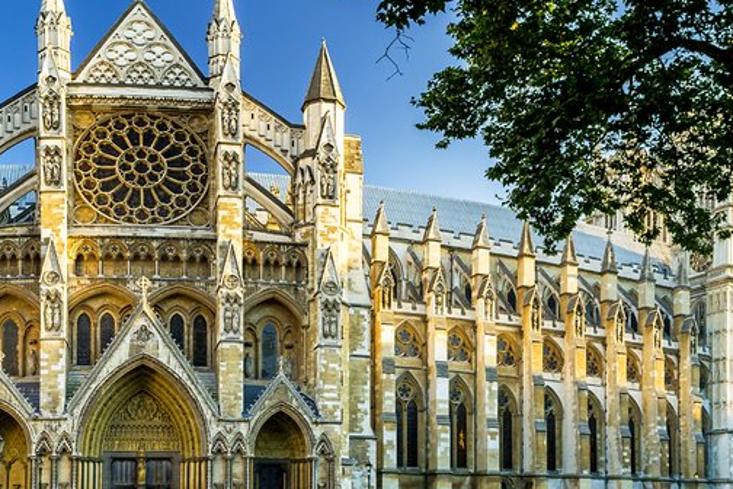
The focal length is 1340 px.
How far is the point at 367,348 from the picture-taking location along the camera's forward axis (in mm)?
61387

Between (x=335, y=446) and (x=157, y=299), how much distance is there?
992 cm

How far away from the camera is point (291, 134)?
6142 centimetres

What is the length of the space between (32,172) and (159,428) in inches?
510

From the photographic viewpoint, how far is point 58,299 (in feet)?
180

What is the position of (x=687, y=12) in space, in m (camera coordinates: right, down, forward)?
(5.29, -3.83, 22.19)

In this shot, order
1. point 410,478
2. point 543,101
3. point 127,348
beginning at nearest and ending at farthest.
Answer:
1. point 543,101
2. point 127,348
3. point 410,478

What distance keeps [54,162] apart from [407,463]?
1160 inches

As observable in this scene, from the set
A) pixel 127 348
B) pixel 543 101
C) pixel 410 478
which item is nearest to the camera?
pixel 543 101

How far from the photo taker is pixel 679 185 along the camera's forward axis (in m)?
25.1

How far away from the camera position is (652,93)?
22736 millimetres

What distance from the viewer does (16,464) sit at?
183 ft

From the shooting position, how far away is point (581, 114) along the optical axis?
22.9 meters

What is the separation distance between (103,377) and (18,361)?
15.2 ft

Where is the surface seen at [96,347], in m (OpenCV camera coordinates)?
(-11.73, 4.46, 57.77)

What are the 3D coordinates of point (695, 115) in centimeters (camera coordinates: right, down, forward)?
(586, -229, 2396)

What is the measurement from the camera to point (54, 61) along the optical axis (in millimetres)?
57394

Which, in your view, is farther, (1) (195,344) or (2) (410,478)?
(2) (410,478)

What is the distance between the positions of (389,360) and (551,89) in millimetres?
48178

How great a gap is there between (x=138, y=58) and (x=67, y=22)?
354 centimetres

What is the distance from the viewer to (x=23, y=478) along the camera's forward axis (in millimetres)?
55709

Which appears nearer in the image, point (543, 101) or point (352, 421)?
point (543, 101)

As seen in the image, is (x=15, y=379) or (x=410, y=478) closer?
(x=15, y=379)
